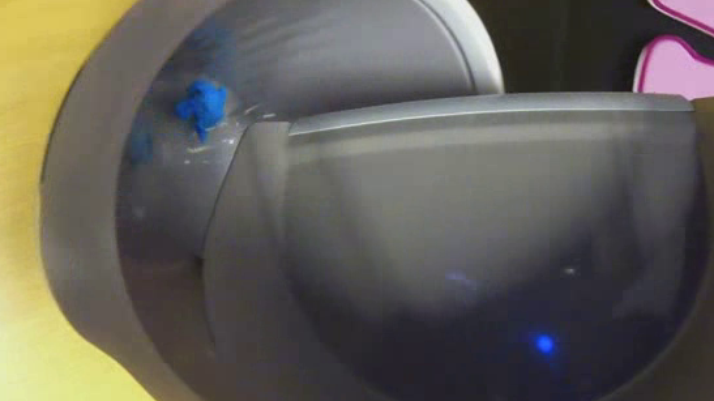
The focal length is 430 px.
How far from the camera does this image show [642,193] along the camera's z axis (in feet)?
0.43

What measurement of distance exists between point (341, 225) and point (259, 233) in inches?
1.36

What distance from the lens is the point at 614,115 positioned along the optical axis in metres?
0.14

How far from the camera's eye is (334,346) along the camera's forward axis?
154 mm

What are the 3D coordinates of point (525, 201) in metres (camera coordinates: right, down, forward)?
(0.062, 0.000, 0.147)

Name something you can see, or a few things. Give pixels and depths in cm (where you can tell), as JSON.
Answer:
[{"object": "garbage bin", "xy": [95, 209]}, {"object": "dustpan", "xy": [500, 274], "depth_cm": 14.7}]

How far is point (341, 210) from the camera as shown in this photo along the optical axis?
17.1cm

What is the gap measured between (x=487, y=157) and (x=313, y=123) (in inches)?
3.05

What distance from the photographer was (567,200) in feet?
0.47

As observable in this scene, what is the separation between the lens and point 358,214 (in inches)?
6.62

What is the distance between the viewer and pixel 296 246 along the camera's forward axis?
0.17 m

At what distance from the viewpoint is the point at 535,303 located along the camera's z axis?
14.0 cm

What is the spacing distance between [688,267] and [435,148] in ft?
0.37

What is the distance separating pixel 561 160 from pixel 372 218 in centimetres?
7.8

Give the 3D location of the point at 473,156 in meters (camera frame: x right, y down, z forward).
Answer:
(0.044, -0.020, 0.155)
